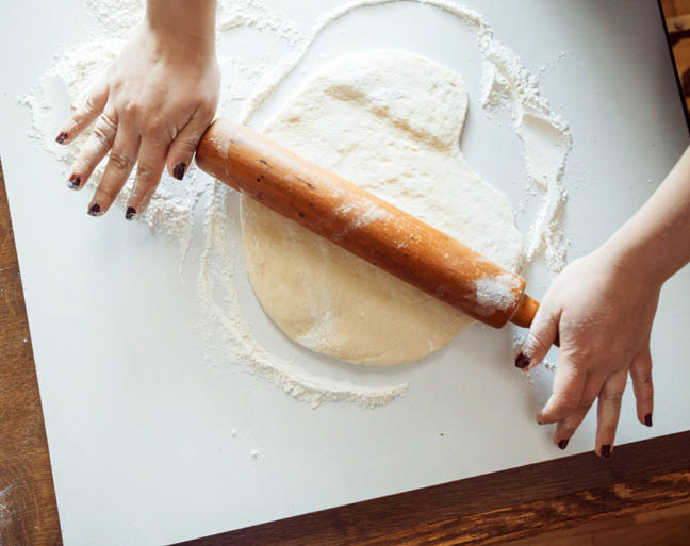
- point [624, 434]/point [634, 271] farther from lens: point [624, 434]
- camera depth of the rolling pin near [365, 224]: 58.7 cm
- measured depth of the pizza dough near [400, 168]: 64.3 cm
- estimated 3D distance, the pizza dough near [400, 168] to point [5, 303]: 35.2 cm
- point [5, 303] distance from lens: 65.9 cm
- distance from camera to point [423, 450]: 64.8 cm
